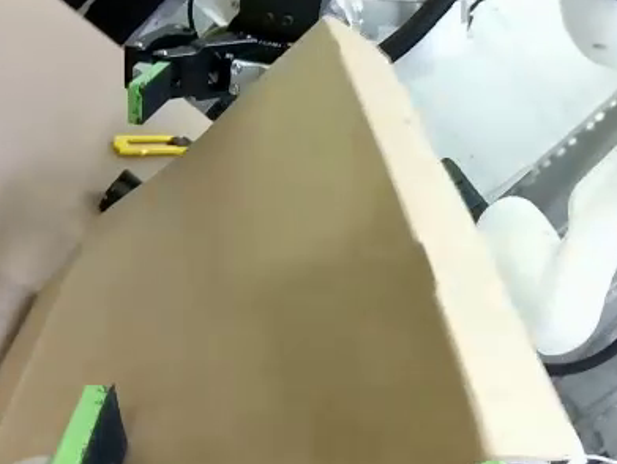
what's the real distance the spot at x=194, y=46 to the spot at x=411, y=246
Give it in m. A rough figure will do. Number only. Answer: 0.24
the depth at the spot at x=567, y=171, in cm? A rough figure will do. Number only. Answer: 363
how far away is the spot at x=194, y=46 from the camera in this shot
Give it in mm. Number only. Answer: 318
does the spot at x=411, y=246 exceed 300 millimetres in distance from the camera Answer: no
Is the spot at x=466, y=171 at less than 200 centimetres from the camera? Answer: no
